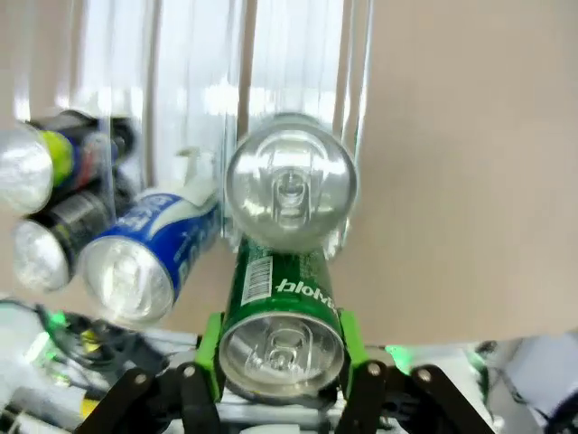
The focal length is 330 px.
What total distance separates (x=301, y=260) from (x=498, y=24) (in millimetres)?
274

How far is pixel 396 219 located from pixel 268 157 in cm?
19.2

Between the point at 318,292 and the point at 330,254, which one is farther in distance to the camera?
the point at 330,254

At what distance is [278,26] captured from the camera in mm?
216

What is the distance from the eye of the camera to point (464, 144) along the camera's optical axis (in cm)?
25.5

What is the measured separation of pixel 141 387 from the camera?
0.086 m

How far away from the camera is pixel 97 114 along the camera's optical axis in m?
0.185

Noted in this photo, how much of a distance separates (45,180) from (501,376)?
7.524 ft

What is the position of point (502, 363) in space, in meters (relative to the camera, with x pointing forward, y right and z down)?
(1.568, 1.283, 0.834)

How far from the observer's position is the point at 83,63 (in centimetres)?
21.9

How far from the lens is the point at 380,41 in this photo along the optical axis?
0.224 metres

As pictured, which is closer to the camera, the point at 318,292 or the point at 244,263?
the point at 318,292

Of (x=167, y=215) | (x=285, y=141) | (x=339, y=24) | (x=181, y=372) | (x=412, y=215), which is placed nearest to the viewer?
(x=181, y=372)

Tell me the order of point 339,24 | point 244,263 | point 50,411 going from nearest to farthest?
point 244,263
point 339,24
point 50,411

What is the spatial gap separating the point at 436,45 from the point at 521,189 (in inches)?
6.44

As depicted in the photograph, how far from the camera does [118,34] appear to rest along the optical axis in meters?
0.211

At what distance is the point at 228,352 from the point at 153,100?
0.208 m

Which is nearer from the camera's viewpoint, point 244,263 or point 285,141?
point 285,141

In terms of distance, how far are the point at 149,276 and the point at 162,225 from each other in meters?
0.030

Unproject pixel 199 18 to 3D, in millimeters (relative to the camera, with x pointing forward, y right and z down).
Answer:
(211, -69, -158)

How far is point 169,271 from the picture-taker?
0.142 m

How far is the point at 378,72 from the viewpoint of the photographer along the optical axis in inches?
9.20

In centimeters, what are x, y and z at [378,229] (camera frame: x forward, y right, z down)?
(28.5, 7.9, 0.3)
